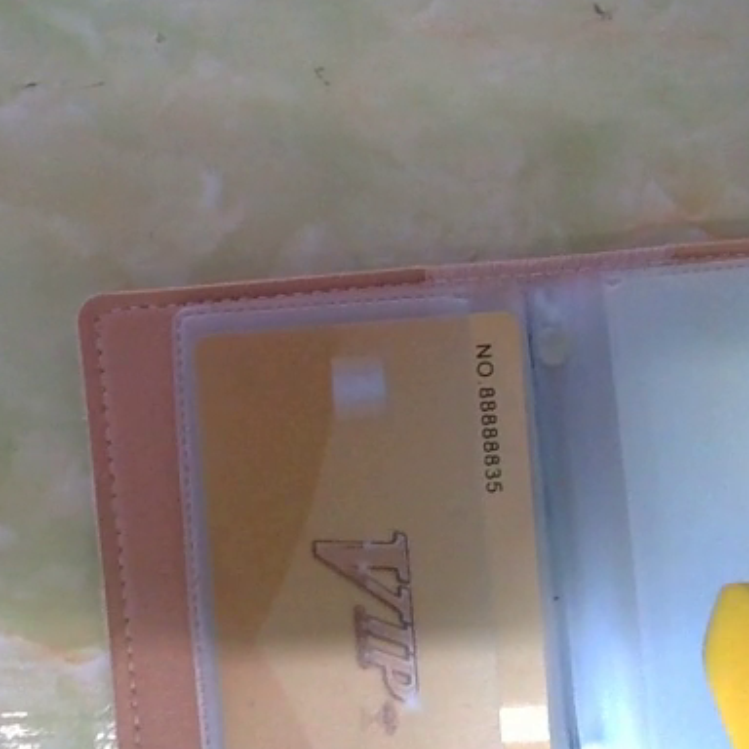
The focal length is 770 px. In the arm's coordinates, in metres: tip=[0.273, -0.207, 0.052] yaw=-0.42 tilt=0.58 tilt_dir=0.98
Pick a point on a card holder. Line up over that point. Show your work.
Card holder: at (131, 512)
Spot straight below the gripper: (304, 524)
Offset right in the image ≈ -0.029 m
Offset up in the image ≈ 0.001 m
Image right, in the arm's axes = (cos(yaw), sin(yaw)) = (cos(-0.42), sin(-0.42)) = (0.913, -0.408)
Image up, in the arm's axes = (-sin(yaw), cos(yaw)) = (0.408, 0.913)
Move = offset right * image right + offset up * image up = -0.029 * (0.913, -0.408) + 0.001 * (0.408, 0.913) = (-0.026, 0.013) m
Goal = tip + move = (0.273, -0.207) + (-0.026, 0.013) = (0.247, -0.194) m
Length of the move = sqrt((-0.026)^2 + 0.013^2) = 0.029 m
Already lined up (within 0.02 m)? 0.029 >= 0.02, so no
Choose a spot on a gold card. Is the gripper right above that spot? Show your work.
Gold card: at (355, 590)
Spot straight below the gripper: (304, 524)
Offset right in the image ≈ 0.008 m
Offset up in the image ≈ -0.012 m
Image right, in the arm's axes = (cos(yaw), sin(yaw)) = (cos(-0.42), sin(-0.42)) = (0.913, -0.408)
Image up, in the arm's axes = (-sin(yaw), cos(yaw)) = (0.408, 0.913)
Move = offset right * image right + offset up * image up = 0.008 * (0.913, -0.408) + (-0.012) * (0.408, 0.913) = (0.002, -0.014) m
Goal = tip + move = (0.273, -0.207) + (0.002, -0.014) = (0.275, -0.221) m
Length of the move = sqrt(0.002^2 + (-0.014)^2) = 0.014 m
Lined up (within 0.02 m)? 0.014 < 0.02, so yes
